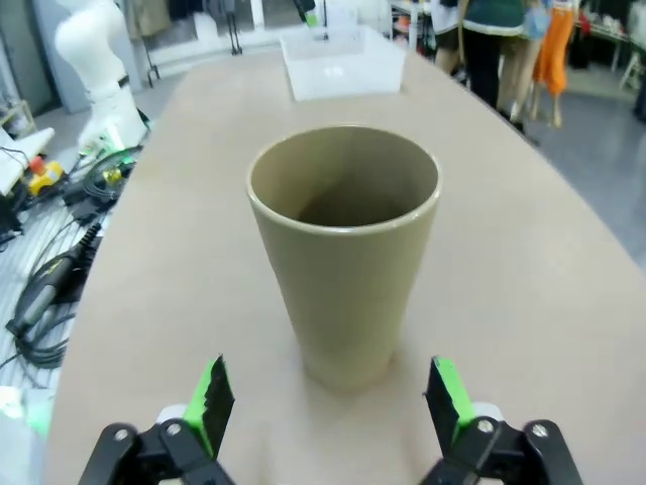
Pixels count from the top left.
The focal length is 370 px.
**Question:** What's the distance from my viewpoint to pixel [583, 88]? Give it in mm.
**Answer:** Maybe 2988 millimeters.

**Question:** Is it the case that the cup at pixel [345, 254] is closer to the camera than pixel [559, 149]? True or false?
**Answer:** True

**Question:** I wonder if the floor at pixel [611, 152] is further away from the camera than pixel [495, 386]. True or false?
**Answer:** True

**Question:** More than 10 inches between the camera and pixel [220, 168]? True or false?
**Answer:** True

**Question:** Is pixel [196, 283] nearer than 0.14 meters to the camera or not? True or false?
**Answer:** False

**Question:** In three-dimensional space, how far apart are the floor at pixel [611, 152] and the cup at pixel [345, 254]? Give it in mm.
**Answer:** roughly 3001 millimeters

